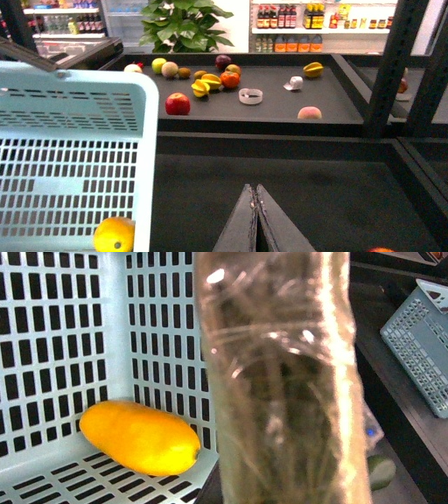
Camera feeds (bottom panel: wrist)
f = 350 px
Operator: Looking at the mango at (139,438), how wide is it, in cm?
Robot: 5.3 cm.
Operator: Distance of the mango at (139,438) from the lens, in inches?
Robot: 11.2 in.
